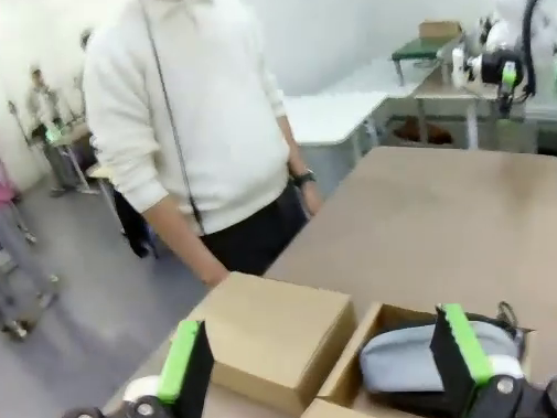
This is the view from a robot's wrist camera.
In terms of distance to the camera, between the box at column 340, row 374 and the spot at column 472, row 362 the larger belongs to the box at column 340, row 374.
A straight line from the spot at column 379, row 9 to the box at column 340, row 374 would be 3.88 metres long.
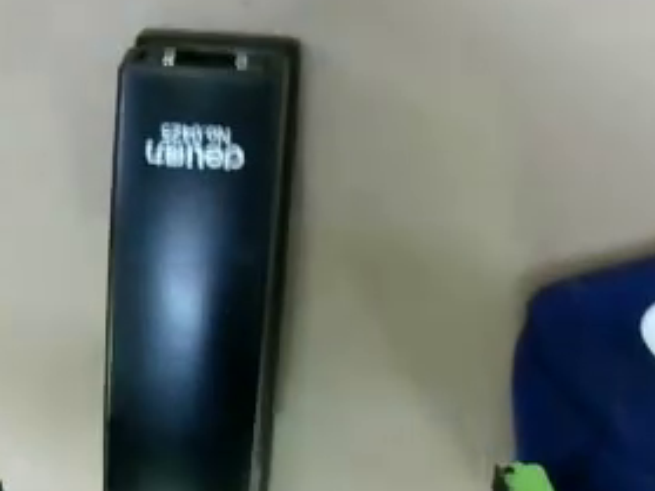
In terms of distance to the camera, between the black plastic stapler at column 196, row 337 and the spot at column 104, row 29 the larger belongs to the spot at column 104, row 29.
A straight line from the black plastic stapler at column 196, row 337 to the spot at column 104, row 29 would be 0.07 metres long.
